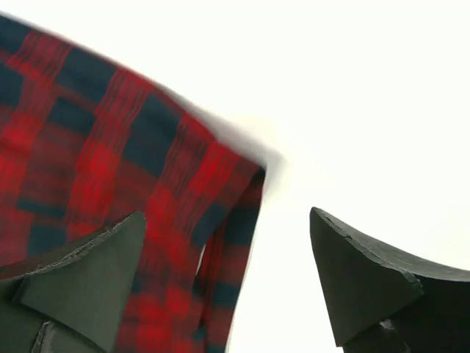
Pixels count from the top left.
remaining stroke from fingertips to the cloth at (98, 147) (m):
0.116
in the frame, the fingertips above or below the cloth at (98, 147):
below
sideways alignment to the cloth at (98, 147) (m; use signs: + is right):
-0.124
